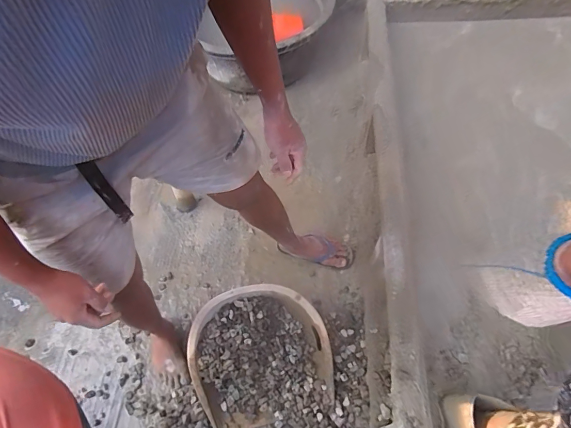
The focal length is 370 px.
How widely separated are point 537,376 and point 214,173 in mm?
850

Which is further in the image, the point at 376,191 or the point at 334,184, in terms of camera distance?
the point at 334,184

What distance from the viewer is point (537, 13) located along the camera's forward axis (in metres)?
1.421

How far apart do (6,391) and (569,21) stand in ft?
6.096

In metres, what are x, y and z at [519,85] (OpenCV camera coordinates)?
(0.777, -0.421, 1.342)

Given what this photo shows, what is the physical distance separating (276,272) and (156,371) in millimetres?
514

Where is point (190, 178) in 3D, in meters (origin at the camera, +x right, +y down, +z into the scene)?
(-0.176, -0.063, 0.686)

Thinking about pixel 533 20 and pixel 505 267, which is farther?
pixel 533 20

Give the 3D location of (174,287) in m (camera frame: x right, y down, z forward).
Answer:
(-0.404, 0.269, 1.304)

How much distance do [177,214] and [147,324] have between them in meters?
0.469

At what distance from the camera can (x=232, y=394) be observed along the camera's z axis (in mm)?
1072

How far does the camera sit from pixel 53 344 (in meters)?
1.162

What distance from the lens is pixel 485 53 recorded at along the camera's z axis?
4.603ft

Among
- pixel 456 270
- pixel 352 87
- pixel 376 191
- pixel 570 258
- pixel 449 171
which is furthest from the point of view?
pixel 352 87

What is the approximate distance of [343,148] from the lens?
1527 mm

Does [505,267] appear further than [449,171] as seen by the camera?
No

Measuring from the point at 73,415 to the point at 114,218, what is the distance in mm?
311

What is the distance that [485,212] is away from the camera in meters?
1.089

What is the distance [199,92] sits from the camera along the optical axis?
626mm

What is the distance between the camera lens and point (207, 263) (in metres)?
1.334

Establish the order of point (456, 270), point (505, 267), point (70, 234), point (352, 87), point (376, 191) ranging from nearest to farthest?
point (505, 267) < point (70, 234) < point (456, 270) < point (376, 191) < point (352, 87)

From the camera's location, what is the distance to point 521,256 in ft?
1.069

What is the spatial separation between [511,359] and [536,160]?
0.618m
